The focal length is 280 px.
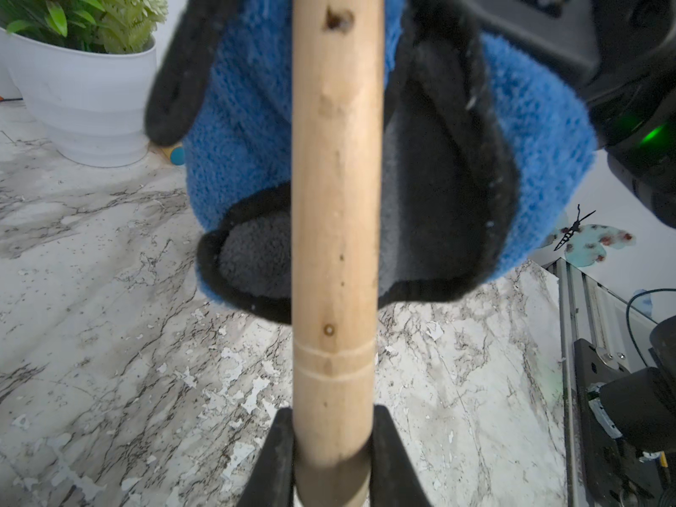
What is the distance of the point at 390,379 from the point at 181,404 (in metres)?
0.17

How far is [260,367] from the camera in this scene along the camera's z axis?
228 mm

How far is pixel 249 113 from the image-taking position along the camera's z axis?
0.236 feet

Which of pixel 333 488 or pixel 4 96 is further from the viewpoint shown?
pixel 4 96

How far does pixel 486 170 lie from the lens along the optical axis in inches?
2.97

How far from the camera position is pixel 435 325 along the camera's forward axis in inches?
13.03

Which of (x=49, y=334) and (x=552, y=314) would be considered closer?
(x=49, y=334)

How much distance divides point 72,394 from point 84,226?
0.487 feet

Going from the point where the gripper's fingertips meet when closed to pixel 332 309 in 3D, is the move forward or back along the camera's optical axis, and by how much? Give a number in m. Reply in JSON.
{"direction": "back", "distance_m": 0.033}

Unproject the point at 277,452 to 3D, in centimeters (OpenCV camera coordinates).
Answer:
(-1.4, 4.3, 6.5)

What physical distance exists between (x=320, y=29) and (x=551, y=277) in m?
0.58

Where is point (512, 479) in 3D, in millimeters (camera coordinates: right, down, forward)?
(146, 179, 245)

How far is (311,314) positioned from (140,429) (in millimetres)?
191

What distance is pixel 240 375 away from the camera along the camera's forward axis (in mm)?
219

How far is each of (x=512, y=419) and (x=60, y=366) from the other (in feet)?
1.25

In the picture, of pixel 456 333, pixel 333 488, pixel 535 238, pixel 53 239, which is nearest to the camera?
pixel 333 488

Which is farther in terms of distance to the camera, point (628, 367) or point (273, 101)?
point (628, 367)

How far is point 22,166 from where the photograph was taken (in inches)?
10.62

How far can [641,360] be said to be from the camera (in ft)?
1.42

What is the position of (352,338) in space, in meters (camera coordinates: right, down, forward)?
(0.003, 0.017, 0.063)

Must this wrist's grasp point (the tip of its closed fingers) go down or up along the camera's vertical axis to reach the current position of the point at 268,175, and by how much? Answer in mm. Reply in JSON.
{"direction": "up", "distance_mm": 73}

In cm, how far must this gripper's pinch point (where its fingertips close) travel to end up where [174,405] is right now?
15.2

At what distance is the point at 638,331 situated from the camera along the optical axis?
0.49 meters

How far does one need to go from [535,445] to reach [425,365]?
0.12 meters

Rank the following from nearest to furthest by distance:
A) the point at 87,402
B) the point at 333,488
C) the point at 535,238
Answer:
1. the point at 333,488
2. the point at 535,238
3. the point at 87,402

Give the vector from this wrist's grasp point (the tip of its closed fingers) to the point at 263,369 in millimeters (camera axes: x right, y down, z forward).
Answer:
(-55, 37, 134)

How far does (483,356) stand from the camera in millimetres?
326
